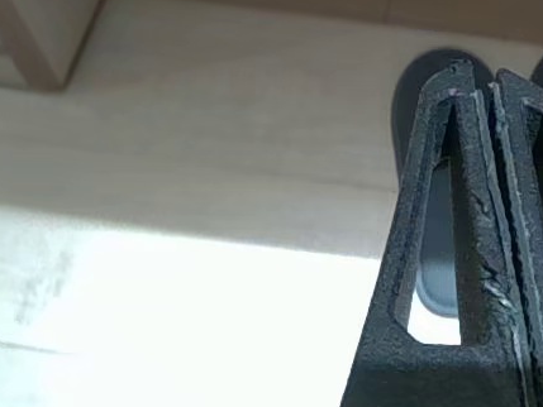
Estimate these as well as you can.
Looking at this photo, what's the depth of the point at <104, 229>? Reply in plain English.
Relative to the camera, the point at <104, 229> sits at a depth of 78.9 cm.
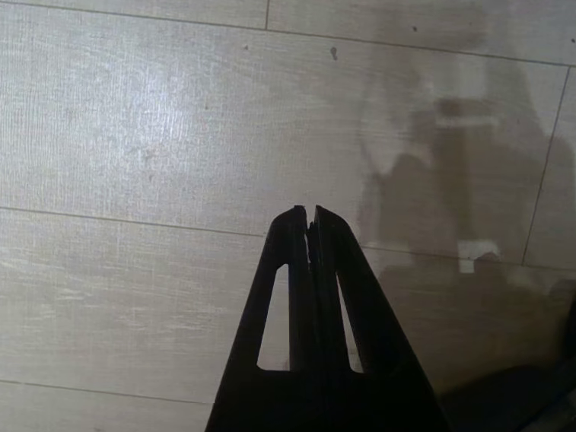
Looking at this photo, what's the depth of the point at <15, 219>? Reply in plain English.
Relative to the camera, the point at <15, 219> sits at a depth of 49.3 cm.
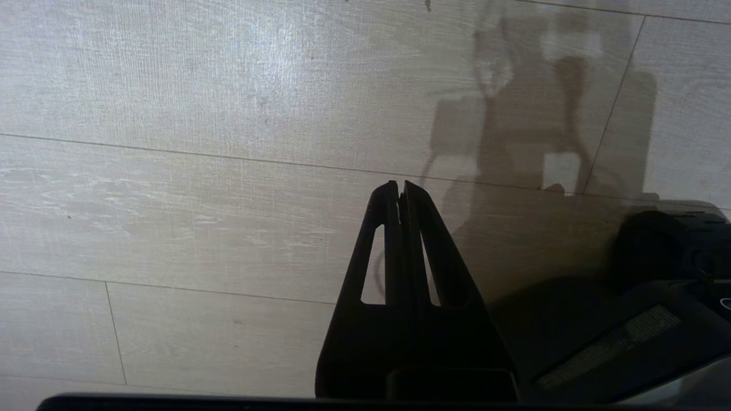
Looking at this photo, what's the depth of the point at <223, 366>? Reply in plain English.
Relative to the camera, the point at <223, 366> sits at a depth of 57.1 cm.
